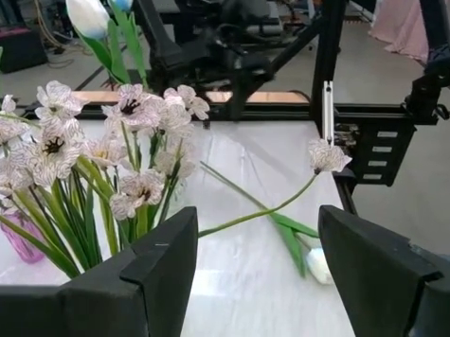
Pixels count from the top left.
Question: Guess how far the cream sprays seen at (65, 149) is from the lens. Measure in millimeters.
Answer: 161 mm

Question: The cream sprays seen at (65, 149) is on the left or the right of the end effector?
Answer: left

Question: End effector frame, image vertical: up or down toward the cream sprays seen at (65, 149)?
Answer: up

